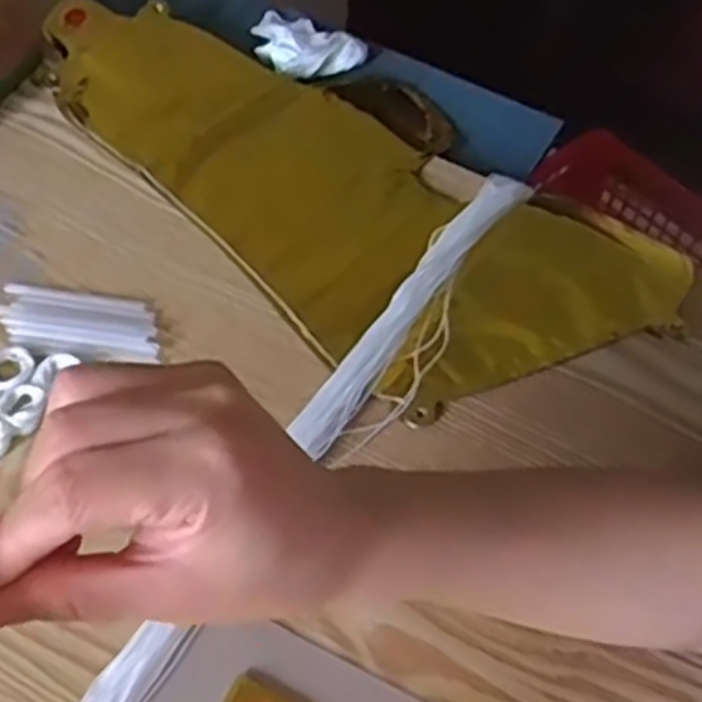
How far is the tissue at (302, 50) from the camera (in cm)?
65.4
